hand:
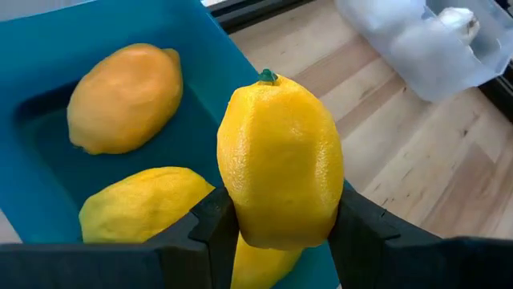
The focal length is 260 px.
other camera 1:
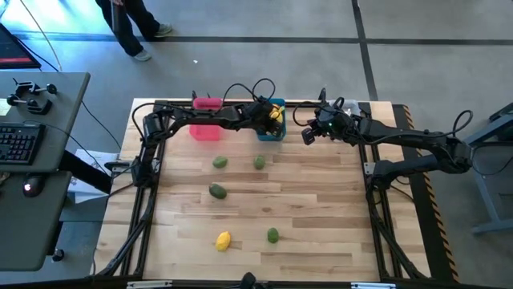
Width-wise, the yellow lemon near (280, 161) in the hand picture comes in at 39 mm.
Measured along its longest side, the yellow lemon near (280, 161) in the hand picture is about 57 mm.
